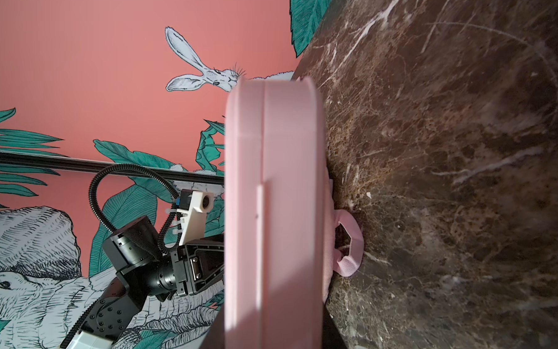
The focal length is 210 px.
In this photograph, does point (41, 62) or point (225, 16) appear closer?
point (225, 16)

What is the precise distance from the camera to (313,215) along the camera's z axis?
0.183ft

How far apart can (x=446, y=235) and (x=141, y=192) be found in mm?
991

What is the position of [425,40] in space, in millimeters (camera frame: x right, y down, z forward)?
(134, -115, 204)

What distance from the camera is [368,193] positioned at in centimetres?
24.4

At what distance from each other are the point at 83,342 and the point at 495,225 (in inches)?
19.65

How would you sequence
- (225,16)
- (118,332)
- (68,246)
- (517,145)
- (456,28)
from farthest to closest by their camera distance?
(68,246) → (225,16) → (118,332) → (456,28) → (517,145)

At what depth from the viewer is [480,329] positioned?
0.140 metres

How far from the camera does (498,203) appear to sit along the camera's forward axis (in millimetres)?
142

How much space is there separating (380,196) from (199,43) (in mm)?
466

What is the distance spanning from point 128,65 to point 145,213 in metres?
0.555

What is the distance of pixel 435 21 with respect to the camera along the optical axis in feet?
0.648

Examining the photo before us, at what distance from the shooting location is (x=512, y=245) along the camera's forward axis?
5.24 inches

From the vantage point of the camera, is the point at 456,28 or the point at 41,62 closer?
the point at 456,28

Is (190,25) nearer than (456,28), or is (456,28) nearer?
(456,28)

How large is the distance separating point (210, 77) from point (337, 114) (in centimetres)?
37.1

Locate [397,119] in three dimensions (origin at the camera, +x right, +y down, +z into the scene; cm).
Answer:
(12.0, -5.1, 22.1)

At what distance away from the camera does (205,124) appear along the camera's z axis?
68.4cm

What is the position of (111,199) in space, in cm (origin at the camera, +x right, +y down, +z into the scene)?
(-66.9, 9.3, 80.5)

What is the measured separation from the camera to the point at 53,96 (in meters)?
0.541

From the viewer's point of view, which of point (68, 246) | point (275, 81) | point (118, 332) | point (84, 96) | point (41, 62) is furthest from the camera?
point (68, 246)

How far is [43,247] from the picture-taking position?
0.664 m

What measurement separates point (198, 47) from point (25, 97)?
493 mm
